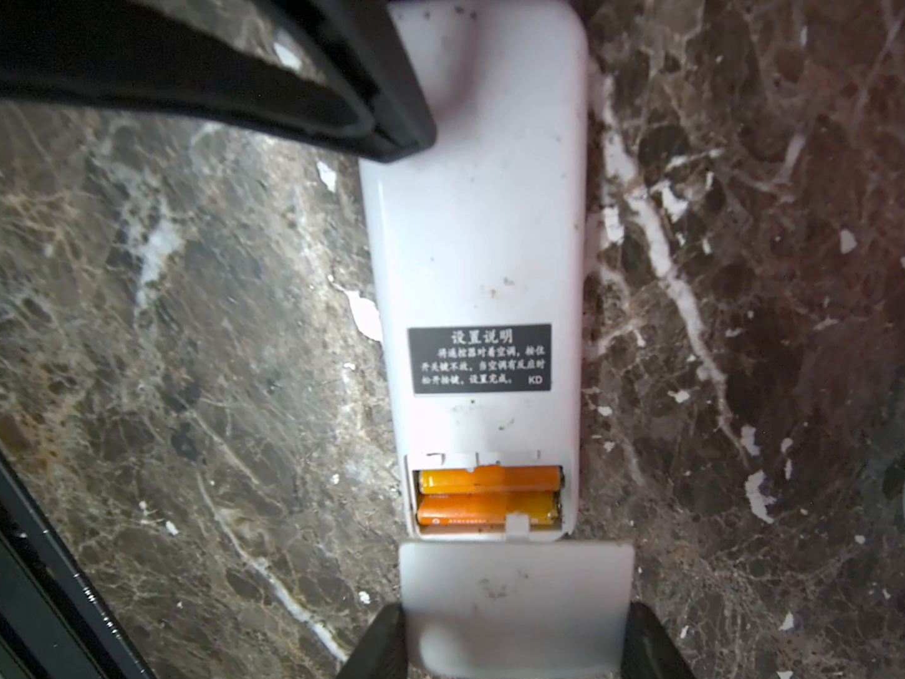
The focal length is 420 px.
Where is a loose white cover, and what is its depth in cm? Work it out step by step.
Pixel: (515, 575)
Edge pixels: (404, 610), (627, 610)
Size in the image = 627 − 404 = 223 px
Real size ≈ 4.7 cm
Distance from the camera = focal length × real size / size in the image = 420 × 4.7 / 223 = 8.9 cm
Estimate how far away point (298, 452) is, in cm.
14.1
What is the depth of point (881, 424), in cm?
13.7
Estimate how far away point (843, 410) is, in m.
0.135
